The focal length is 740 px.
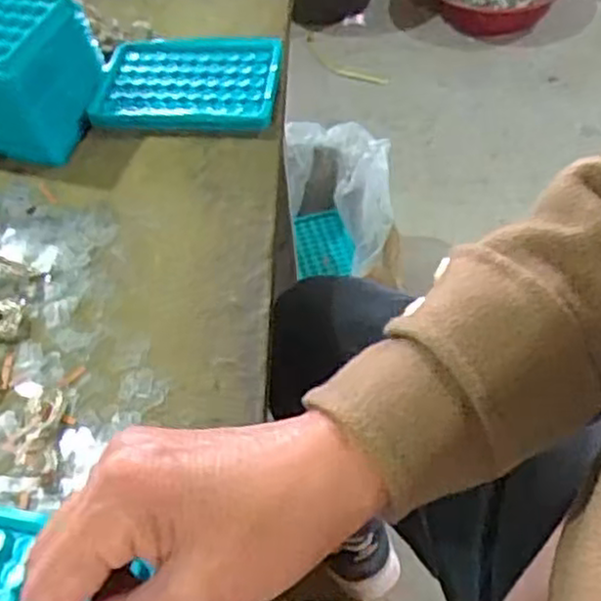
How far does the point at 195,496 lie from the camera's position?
0.789 feet

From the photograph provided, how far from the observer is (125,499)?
9.30 inches

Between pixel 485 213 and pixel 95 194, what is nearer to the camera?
pixel 95 194

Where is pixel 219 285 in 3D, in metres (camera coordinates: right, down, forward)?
(-0.049, -0.009, 0.443)

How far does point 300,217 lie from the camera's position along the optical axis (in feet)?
3.77

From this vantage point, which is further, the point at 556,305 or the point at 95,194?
the point at 95,194

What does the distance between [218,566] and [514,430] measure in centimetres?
12.2

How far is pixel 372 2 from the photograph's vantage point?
184.1 cm

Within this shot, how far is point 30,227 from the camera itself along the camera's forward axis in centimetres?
46.9

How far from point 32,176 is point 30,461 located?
0.22m

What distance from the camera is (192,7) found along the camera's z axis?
620mm

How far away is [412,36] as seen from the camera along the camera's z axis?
1800 millimetres

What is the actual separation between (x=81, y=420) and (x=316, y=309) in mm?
170

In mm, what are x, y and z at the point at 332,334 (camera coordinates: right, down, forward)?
(22, 23, 490)

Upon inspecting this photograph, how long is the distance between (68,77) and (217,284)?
191 mm

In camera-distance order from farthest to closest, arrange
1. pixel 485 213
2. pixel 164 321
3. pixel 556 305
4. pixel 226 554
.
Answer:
pixel 485 213 > pixel 164 321 > pixel 556 305 > pixel 226 554

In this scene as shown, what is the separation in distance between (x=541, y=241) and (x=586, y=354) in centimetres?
5.0

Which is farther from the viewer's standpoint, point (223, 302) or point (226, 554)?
point (223, 302)

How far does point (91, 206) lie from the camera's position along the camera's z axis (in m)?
0.49

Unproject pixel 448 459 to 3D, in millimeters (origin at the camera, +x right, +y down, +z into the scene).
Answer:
(54, 58, 267)

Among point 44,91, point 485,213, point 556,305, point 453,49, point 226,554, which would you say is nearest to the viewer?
point 226,554

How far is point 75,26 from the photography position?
511mm

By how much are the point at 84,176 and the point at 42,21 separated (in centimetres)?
10.2
